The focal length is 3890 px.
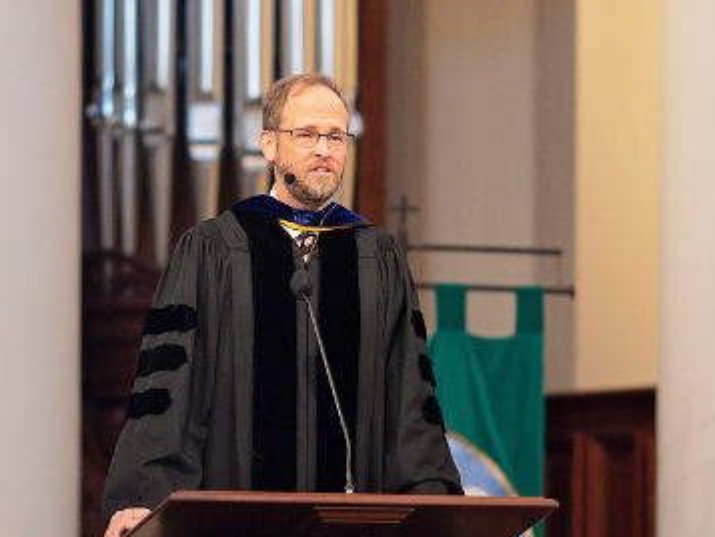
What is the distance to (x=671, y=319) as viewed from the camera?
13389 mm

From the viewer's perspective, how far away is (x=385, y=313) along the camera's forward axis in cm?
813

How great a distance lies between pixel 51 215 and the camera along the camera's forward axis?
14.2 metres

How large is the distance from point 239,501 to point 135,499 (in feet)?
4.17

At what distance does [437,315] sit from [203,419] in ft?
27.0

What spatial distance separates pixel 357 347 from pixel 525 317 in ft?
26.6

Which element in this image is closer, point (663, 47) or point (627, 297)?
point (663, 47)

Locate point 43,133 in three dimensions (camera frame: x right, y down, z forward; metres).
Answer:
(-1.15, -0.49, 14.20)

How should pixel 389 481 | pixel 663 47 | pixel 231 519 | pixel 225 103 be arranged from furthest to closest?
pixel 225 103 > pixel 663 47 > pixel 389 481 > pixel 231 519

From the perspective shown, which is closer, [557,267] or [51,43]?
[51,43]

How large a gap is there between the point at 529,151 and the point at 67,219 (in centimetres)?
466

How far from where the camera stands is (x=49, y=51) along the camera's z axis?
14.3 m

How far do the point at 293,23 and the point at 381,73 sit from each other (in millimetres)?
452

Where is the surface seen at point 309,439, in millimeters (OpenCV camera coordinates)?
(-100, 354, 8048)

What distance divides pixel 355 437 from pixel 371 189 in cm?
835

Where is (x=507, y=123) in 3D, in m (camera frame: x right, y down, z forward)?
(0.72, -0.70, 18.64)

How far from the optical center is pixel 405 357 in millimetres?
8158

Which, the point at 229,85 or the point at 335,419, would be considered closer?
the point at 335,419

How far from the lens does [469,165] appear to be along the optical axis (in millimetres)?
18564

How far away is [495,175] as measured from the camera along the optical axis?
18549 millimetres

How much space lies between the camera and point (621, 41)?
17.9 metres

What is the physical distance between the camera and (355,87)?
16592 millimetres

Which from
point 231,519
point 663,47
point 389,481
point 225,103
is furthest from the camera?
point 225,103
